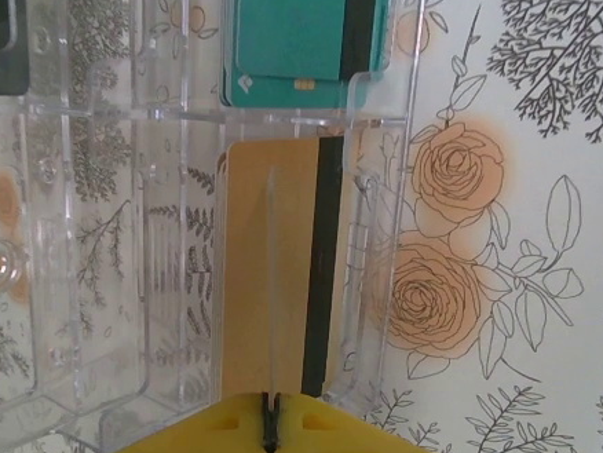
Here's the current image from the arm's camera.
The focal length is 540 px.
> In terms of distance from the camera, does the surface at (274, 449) exceed the surface at (77, 70)? (Y/N)
N
> Estimate the distance that separates the surface at (474, 292) and the surface at (299, 197). (Unit: centimeters) Leave out the unit.
6
> What's the camera depth reading for the surface at (471, 46)? (Unit: centimeters) Leave out the unit.
15
